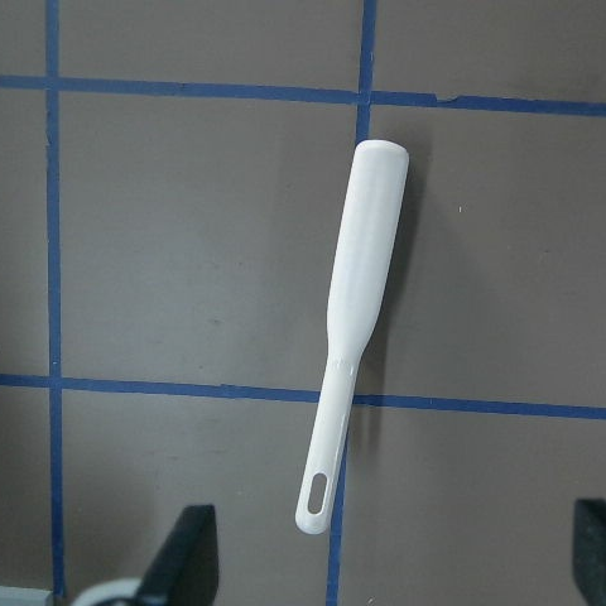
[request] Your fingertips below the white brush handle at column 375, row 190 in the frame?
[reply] Yes.
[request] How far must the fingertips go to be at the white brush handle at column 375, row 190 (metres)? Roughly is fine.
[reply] Distance is 0.28 m.
